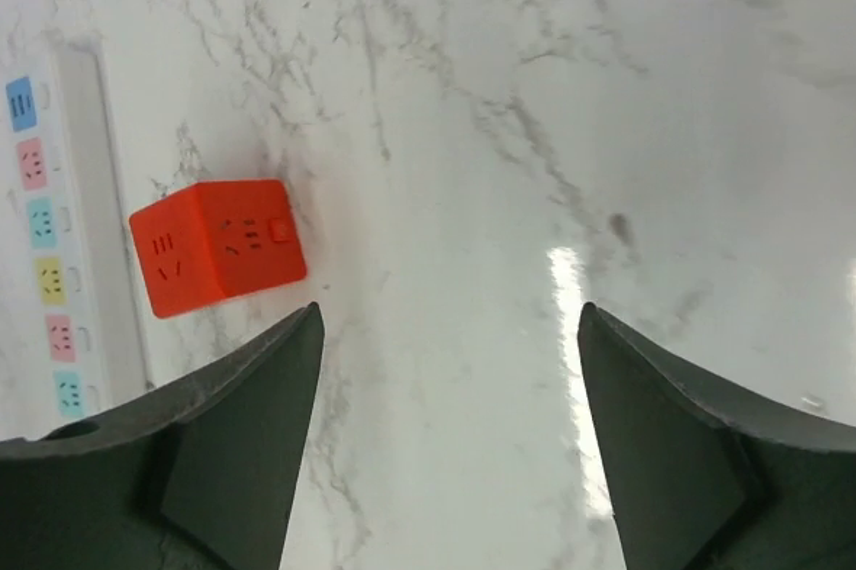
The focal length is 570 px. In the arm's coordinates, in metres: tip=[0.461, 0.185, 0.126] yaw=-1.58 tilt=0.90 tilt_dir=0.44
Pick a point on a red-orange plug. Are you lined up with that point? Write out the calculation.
Red-orange plug: at (215, 241)
Where the gripper would land if lowered straight down: (574, 271)
Offset right in the picture ≈ -0.160 m
Offset up in the picture ≈ 0.013 m
Picture right, in the arm's axes = (cos(yaw), sin(yaw)) = (cos(-1.58), sin(-1.58)) = (-0.009, -1.000)
Picture up, in the arm's axes = (-sin(yaw), cos(yaw)) = (1.000, -0.009)
Move = offset right · picture right + offset up · picture up = -0.160 · (-0.009, -1.000) + 0.013 · (1.000, -0.009) = (0.014, 0.160) m
New position = tip + move = (0.461, 0.185) + (0.014, 0.160) = (0.475, 0.345) m
Distance to move = √(0.014² + 0.160²) = 0.161 m
Lined up (within 0.02 m)? 0.161 ≥ 0.02, so no
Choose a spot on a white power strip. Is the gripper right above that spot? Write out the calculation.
White power strip: at (57, 113)
Where the gripper would land if lowered straight down: (574, 271)
Offset right in the picture ≈ -0.341 m
Offset up in the picture ≈ 0.092 m
Picture right, in the arm's axes = (cos(yaw), sin(yaw)) = (cos(-1.58), sin(-1.58)) = (-0.009, -1.000)
Picture up, in the arm's axes = (-sin(yaw), cos(yaw)) = (1.000, -0.009)
Move = offset right · picture right + offset up · picture up = -0.341 · (-0.009, -1.000) + 0.092 · (1.000, -0.009) = (0.095, 0.340) m
New position = tip + move = (0.461, 0.185) + (0.095, 0.340) = (0.556, 0.525) m
Distance to move = √(0.095² + 0.340²) = 0.353 m
Lined up (within 0.02 m)? 0.353 ≥ 0.02, so no
